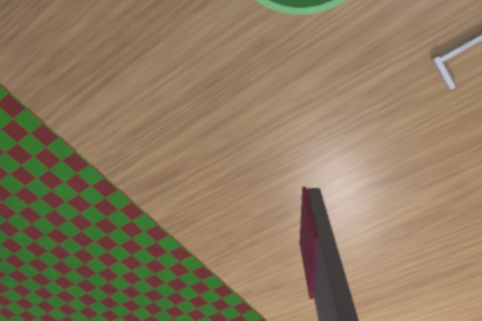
distance from camera to the hex key at 480,36: 11 inches
point 253,100 approach depth from the jaw tips: 9 inches
gap fingertips point 382,153: 11 inches
fingertips to point 328,142 along approach axis: 9 inches
the hex key at 480,36 left or right of hand: right
